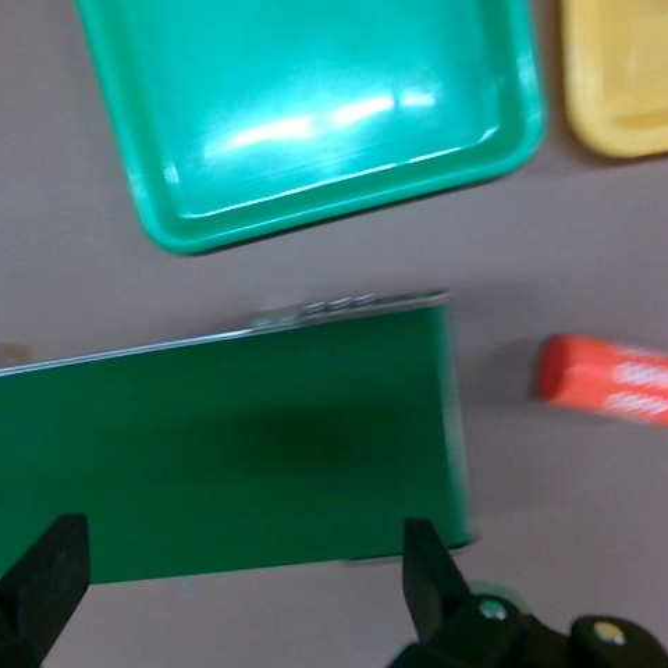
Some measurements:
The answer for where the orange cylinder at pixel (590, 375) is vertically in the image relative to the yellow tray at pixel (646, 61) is down.
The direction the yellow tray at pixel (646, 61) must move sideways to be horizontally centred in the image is left.
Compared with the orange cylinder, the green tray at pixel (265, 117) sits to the left in the photo.
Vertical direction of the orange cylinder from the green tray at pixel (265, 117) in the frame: down
